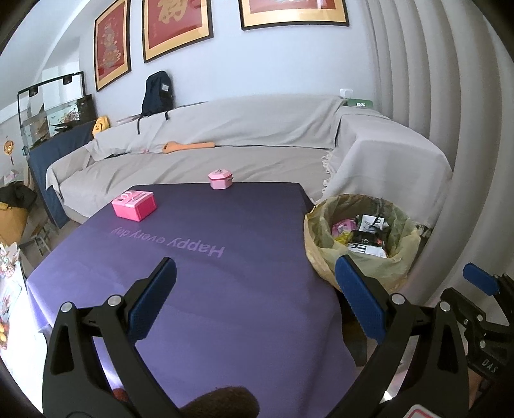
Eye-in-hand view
In this image, is the small pale pink box at (220, 179) narrower than 4 inches? Yes or no? -> Yes
Which one is more distant from the lens: the small pale pink box at (220, 179) or the bright pink box at (134, 205)? -> The small pale pink box
How much distance separates the camera from the yellowish bag at (323, 251)? -> 11 inches
